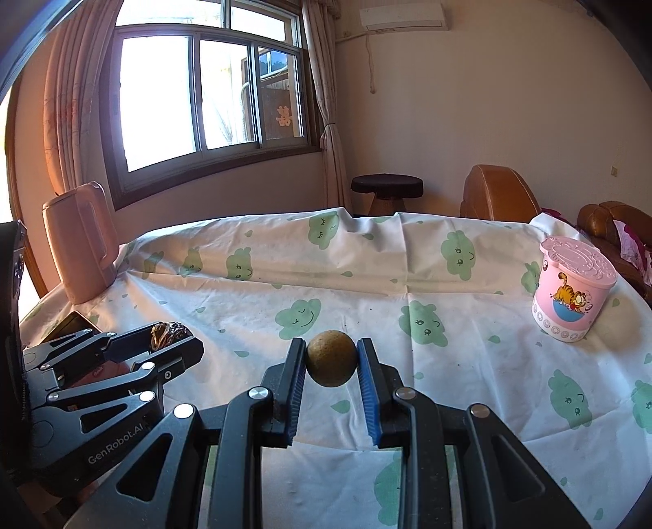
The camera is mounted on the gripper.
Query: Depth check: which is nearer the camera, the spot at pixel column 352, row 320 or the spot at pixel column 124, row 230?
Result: the spot at pixel column 352, row 320
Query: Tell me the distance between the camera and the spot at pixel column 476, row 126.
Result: roughly 1580mm
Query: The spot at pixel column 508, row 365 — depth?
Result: roughly 166mm
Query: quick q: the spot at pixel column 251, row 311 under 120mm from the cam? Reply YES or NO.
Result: NO
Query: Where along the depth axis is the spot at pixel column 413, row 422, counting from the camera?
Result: roughly 62mm
